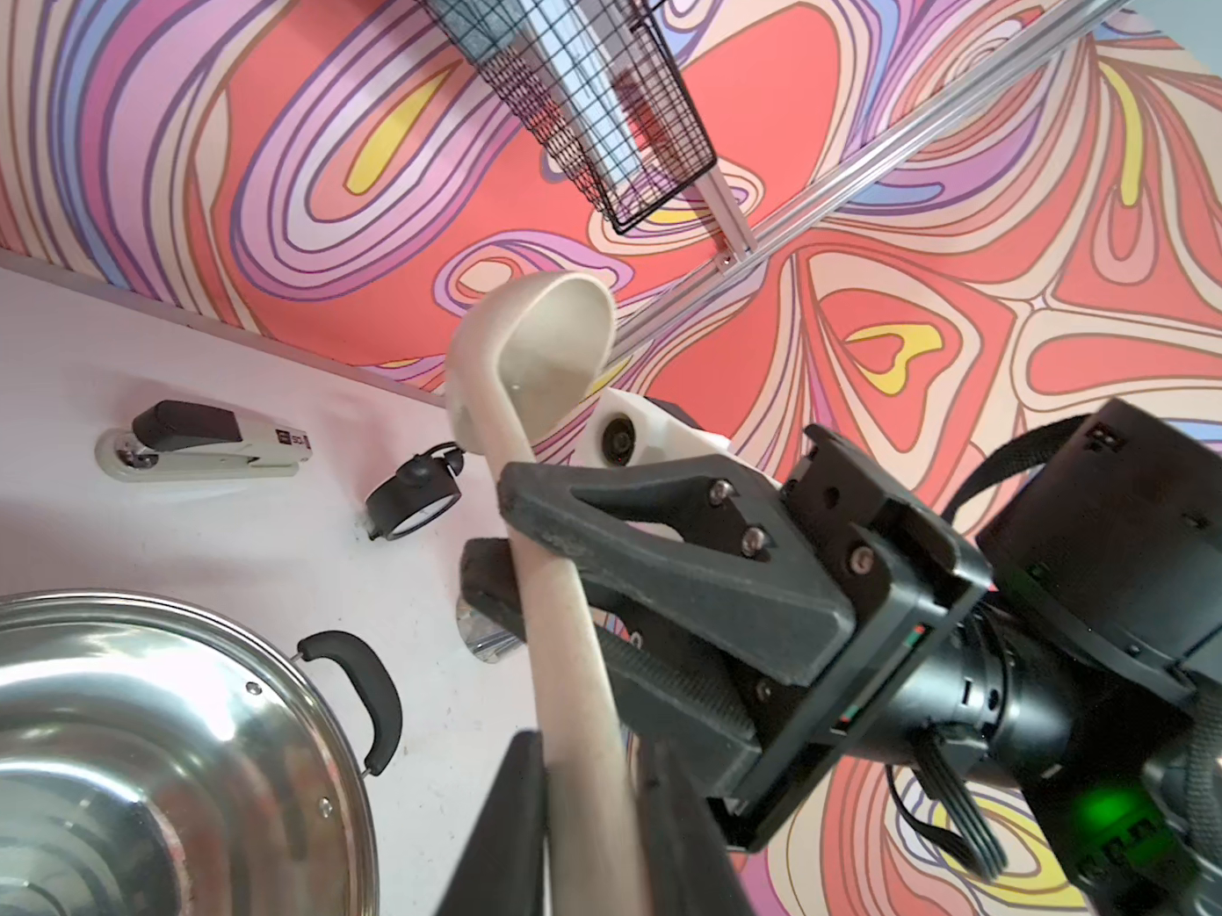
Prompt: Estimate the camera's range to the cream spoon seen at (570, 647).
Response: It's about 0.106 meters away.

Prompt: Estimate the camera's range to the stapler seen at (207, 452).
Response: It's about 0.436 meters away.

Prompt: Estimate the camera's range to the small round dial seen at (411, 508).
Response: It's about 0.561 meters away.

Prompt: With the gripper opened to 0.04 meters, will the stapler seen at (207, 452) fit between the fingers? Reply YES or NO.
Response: NO

